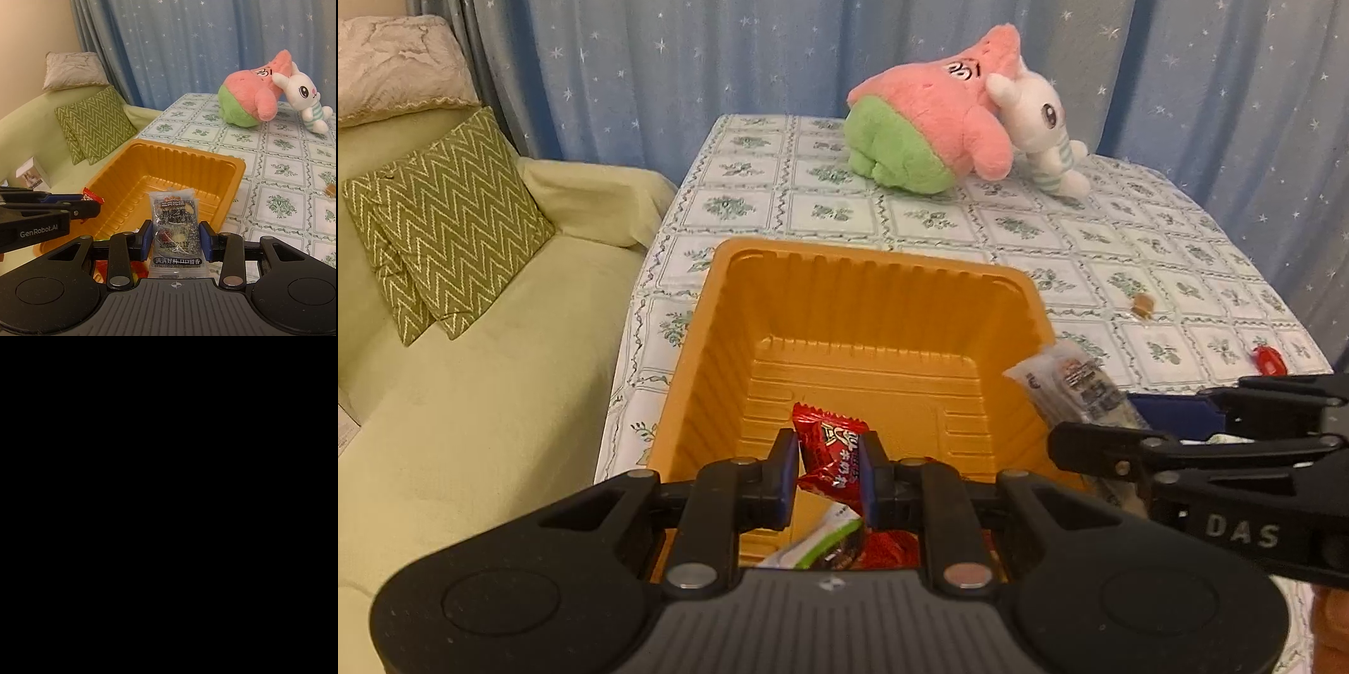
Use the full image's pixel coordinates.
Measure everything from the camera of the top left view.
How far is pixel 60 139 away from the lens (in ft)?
3.55

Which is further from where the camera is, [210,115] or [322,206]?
[210,115]

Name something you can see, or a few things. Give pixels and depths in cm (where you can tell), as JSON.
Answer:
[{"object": "white rabbit plush", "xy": [306, 101], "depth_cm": 35.3}, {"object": "orange plastic tray", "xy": [176, 158], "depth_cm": 32.7}, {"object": "red packet", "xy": [94, 198]}, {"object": "small brown candy", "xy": [331, 191], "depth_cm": 24.8}, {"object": "patterned tablecloth", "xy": [293, 168], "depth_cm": 32.0}, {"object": "pink-and-green plush", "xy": [252, 98], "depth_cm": 38.1}]

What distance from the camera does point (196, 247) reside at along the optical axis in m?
0.12

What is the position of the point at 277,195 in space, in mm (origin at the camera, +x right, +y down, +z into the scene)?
(184, 44, 287)

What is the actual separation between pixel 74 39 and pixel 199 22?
109.6cm

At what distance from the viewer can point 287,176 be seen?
1.014 ft

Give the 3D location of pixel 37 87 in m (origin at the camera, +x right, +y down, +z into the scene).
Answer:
(-0.939, -0.590, 1.068)

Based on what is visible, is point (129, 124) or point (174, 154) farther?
point (129, 124)

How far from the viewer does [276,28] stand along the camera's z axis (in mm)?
494

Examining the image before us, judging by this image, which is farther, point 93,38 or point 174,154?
point 93,38

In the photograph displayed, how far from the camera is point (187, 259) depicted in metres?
0.12

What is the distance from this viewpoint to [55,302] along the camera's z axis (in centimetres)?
3.9

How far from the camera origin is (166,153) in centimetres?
33.5

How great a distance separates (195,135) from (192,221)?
34.9cm

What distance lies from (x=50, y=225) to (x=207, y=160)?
0.24 metres

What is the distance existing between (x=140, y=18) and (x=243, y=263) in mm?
1233

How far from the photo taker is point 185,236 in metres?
0.13
